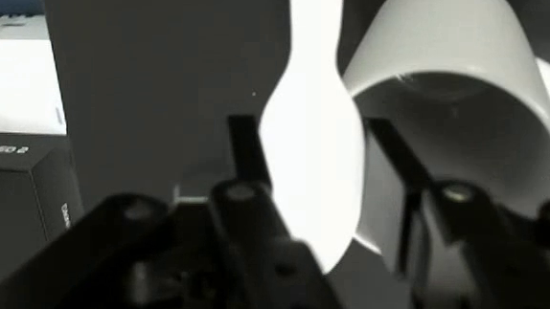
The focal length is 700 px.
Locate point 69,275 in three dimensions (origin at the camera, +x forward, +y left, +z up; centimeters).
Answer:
(10.3, 3.0, -1.8)

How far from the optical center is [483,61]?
0.239m

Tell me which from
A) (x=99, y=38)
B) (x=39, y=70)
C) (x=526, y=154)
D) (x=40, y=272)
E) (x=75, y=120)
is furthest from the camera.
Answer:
(x=39, y=70)

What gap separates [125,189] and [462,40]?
0.888ft

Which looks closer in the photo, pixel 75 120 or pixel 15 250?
pixel 75 120

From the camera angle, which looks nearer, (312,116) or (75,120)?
(312,116)

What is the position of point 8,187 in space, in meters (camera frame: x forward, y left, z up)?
(0.683, 0.266, -0.035)

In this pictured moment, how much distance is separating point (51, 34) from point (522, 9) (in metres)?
0.262

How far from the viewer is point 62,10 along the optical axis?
403 millimetres

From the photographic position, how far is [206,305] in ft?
0.413

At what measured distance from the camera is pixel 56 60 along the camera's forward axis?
0.422m

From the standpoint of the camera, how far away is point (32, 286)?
0.099m

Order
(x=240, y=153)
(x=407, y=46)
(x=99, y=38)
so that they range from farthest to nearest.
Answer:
(x=99, y=38) → (x=407, y=46) → (x=240, y=153)

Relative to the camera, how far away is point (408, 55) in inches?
9.62

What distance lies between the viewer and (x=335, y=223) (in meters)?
0.178

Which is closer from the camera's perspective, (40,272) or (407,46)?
(40,272)

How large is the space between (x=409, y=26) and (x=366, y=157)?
0.123m

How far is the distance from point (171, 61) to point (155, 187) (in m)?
0.091

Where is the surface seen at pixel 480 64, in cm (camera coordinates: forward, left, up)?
(23.5, -6.5, 2.9)

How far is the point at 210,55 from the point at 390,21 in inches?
5.09

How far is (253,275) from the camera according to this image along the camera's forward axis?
9.9cm

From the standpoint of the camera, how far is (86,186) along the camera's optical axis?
0.467 metres

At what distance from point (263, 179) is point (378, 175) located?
0.115ft
